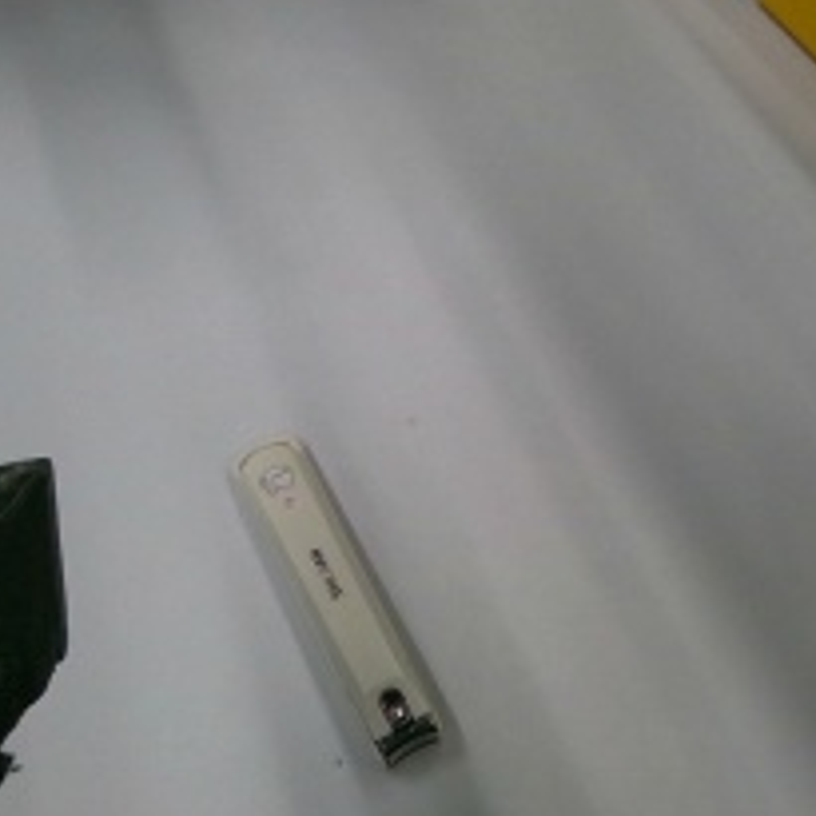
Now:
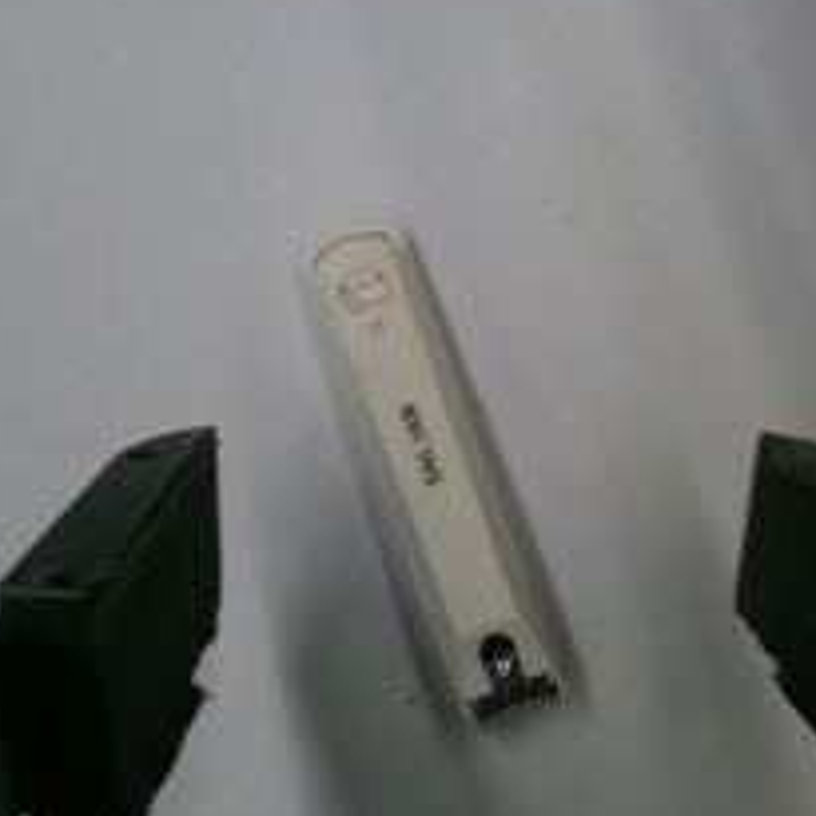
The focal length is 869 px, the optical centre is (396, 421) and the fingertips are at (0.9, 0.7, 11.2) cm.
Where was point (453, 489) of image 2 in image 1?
[350, 598]
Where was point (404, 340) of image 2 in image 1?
[307, 508]
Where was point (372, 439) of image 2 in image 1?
[291, 576]
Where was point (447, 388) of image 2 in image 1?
[339, 536]
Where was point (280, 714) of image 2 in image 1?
[247, 791]
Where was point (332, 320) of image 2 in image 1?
[257, 501]
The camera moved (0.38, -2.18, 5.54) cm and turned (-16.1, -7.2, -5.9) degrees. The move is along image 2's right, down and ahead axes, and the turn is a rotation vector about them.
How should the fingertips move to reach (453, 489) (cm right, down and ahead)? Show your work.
In image 1: (350, 598)
Lens distortion: small
Without the rotation = (350, 598) rotated by (16.1, 7.2, 5.9) degrees = (455, 351)
Parallax in y = 351 - 489 = -138 px
Pixels from centre = 351 - 421 = -70 px
Depth = (focal length × move down - pixels from centre × move ahead) / parallax = (869 × (-2.18) - (-70) × 5.54) / (-138) = (-1894.42 - (-387.8)) / (-138) = -1506.62 / (-138) = 10.9 cm
Right of the camera = (x - centre x) × depth / focal length = (453 - 396) × 10.9 / 869 = 0.7 cm
Down from the camera = (y - centre y) × depth / focal length = (489 - 421) × 10.9 / 869 = 0.9 cm
From the fingertips = (right, down, depth) - fingertips = (0.7, 0.9, 10.9) - (0.9, 0.7, 11.2) = (-0.2, 0.2, -0.3) cm
If I closed now, would that point be between the fingertips? yes
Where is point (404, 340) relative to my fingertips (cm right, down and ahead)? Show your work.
In image 1: (307, 508)
Lens distortion: small
Without the rotation = (307, 508) rotated by (16.1, 7.2, 5.9) degrees = (421, 258)
Parallax in y = 258 - 340 = -82 px
Pixels from centre = 258 - 421 = -163 px
Depth = (focal length × move down - pixels from centre × move ahead) / parallax = (869 × (-2.18) - (-163) × 5.54) / (-82) = (-1894.42 - (-903.02)) / (-82) = -991.4 / (-82) = 12.1 cm
Right of the camera = (x - centre x) × depth / focal length = (404 - 396) × 12.1 / 869 = 0.1 cm
Down from the camera = (y - centre y) × depth / focal length = (340 - 421) × 12.1 / 869 = -1.1 cm
From the fingertips = (right, down, depth) - fingertips = (0.1, -1.1, 12.1) - (0.9, 0.7, 11.2) = (-0.8, -1.8, 0.9) cm
If I closed now, would that point be between the fingertips? maybe
